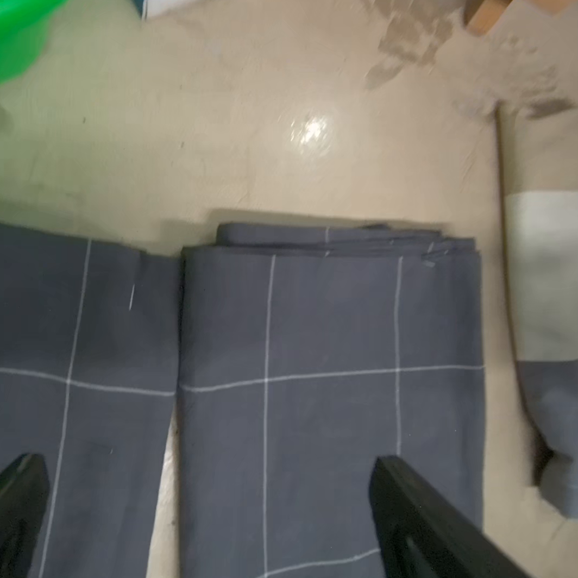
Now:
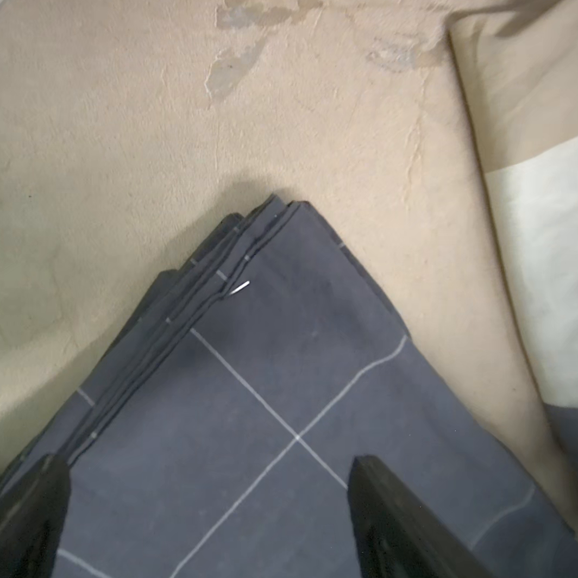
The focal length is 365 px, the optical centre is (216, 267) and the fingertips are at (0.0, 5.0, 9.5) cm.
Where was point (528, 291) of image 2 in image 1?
[520, 273]
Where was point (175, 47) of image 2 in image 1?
[353, 48]
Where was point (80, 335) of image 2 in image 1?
[253, 195]
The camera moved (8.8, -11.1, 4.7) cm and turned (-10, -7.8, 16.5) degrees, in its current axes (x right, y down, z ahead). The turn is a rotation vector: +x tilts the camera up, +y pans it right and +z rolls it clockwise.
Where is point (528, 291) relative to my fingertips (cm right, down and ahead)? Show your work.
In image 1: (520, 273)
Lens distortion: small
Corrected for the turn = (520, 273) rotated by (10, 7.8, -16.5) degrees = (606, 95)
Shift in y = 95 - 291 = -196 px
Pixels from centre = 95 - 267 = -172 px
Depth = (focal length * move down - pixels from centre * move ahead) / shift = (365 * (-11.1) - (-172) * 4.7) / (-196) = (-4051.5 - (-808.4)) / (-196) = -3243.1 / (-196) = 16.5 cm
Right of the camera = (x - centre x) * depth / focal length = (528 - 216) * 16.5 / 365 = 14.1 cm
Down from the camera = (y - centre y) * depth / focal length = (291 - 267) * 16.5 / 365 = 1.1 cm
Offset = (right, down, depth) - fingertips = (14.1, 1.1, 16.5) - (0.0, 5.0, 9.5) = (14.1, -3.9, 7.0) cm
If I closed now, would that point be between the fingertips? no
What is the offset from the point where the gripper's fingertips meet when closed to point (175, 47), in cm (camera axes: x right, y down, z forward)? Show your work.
In image 1: (353, 48)
Lens distortion: small
Corrected for the turn = (353, 48) rotated by (10, 7.8, -16.5) degrees = (344, -112)
Shift in x = 344 - 175 = 169 px
Pixels from centre = 344 - 216 = 128 px
Depth = (focal length * move right - pixels from centre * move ahead) / shift = (365 * 8.8 - 128 * 4.7) / 169 = (3212 - 601.6) / 169 = 2610.4 / 169 = 15.4 cm
Right of the camera ~ -1.8 cm
Down from the camera ~ -8.7 cm
Offset = (right, down, depth) - fingertips = (-1.8, -8.7, 15.4) - (0.0, 5.0, 9.5) = (-1.8, -13.7, 5.9) cm
If I closed now, would that point be between the fingertips? no
